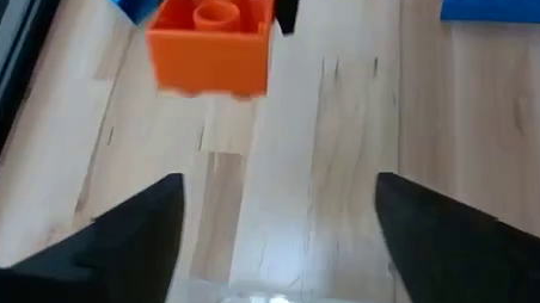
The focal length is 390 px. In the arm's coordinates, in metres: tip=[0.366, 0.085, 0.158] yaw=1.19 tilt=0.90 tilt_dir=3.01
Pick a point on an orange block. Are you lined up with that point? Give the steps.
Orange block: pixel (209, 30)
Spot straight below the gripper: (337, 270)
Error right in the picture ≈ -0.010 m
Error up in the picture ≈ 0.037 m
Picture right, in the arm's axes = (cos(yaw), sin(yaw)) = (cos(1.19), sin(1.19)) = (0.372, 0.928)
Picture up, in the arm's axes = (-sin(yaw), cos(yaw)) = (-0.928, 0.372)
Move = error right × picture right + error up × picture up = -0.010 × (0.372, 0.928) + 0.037 × (-0.928, 0.372) = (-0.038, 0.004) m
New position = tip + move = (0.366, 0.085) + (-0.038, 0.004) = (0.328, 0.089) m
Distance to move = √((-0.038)² + 0.004²) = 0.038 m
Lined up (within 0.02 m)? 0.038 ≥ 0.02, so no
